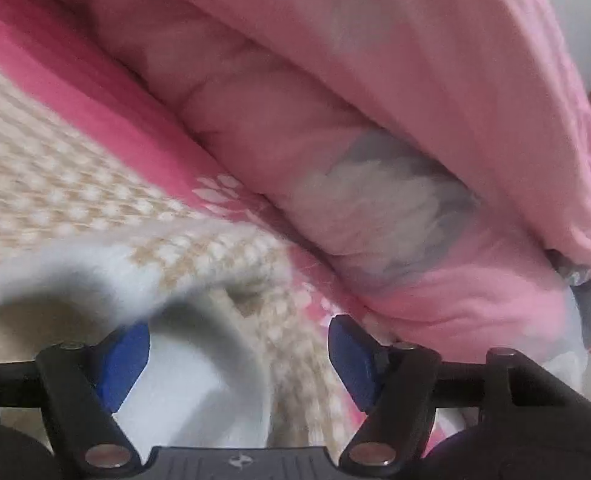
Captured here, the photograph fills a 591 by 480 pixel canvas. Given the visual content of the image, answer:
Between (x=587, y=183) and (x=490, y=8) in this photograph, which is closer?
(x=490, y=8)

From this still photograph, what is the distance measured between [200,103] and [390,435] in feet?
1.105

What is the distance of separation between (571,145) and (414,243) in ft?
0.552

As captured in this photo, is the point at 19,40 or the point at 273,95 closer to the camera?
the point at 19,40

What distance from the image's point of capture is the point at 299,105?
1.137ft

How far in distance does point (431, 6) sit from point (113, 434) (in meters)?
0.317

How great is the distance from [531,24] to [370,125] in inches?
6.11

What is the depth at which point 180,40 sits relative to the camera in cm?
33.4

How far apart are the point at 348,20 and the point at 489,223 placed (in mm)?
224

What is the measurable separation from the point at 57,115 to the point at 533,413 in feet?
0.852

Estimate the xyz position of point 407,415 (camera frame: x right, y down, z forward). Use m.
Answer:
(0.020, 0.030, 0.074)

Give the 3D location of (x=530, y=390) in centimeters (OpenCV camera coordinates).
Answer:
(4.9, 3.1, 8.1)

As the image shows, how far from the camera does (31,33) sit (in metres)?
0.257

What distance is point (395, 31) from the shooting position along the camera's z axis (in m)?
0.296

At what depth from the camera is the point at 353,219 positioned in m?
0.377

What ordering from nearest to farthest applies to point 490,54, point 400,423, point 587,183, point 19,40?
1. point 400,423
2. point 19,40
3. point 490,54
4. point 587,183

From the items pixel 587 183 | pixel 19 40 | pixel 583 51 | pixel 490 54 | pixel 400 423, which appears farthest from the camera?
pixel 583 51

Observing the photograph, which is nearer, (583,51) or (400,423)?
(400,423)

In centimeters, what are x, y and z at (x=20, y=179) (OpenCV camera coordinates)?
(-12.2, -2.6, 17.5)

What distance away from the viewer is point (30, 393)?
79 mm

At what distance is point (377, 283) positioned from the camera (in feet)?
1.315

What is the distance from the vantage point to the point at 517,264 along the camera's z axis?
41.0 centimetres

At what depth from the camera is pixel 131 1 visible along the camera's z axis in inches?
12.62
